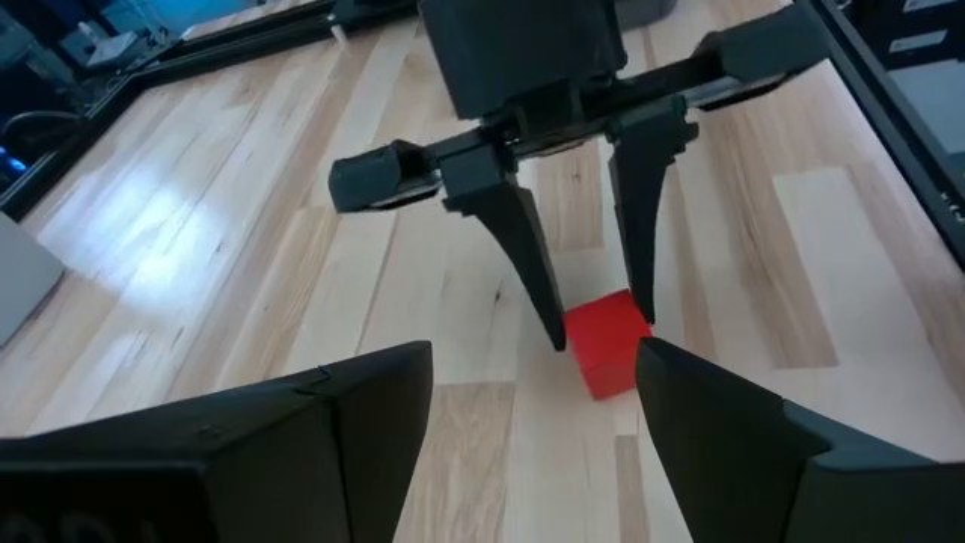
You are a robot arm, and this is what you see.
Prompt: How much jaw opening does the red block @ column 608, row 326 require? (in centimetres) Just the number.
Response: 3.1

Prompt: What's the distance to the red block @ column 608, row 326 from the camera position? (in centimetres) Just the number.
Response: 19.9

